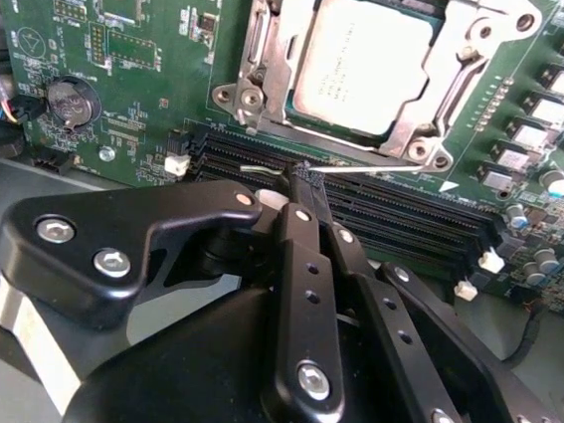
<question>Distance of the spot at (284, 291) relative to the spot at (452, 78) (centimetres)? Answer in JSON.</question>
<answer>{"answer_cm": 10.2}</answer>
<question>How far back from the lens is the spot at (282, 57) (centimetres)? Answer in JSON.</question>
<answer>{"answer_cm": 14.2}</answer>
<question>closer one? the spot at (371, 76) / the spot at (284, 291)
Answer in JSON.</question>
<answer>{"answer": "spot at (284, 291)"}</answer>
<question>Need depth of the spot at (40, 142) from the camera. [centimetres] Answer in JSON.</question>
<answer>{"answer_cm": 19.2}</answer>
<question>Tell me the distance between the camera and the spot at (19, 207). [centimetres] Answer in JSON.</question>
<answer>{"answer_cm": 7.2}</answer>
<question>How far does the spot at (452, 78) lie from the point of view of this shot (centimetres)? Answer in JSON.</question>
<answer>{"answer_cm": 13.8}</answer>
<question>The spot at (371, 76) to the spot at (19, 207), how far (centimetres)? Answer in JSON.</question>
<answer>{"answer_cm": 11.6}</answer>
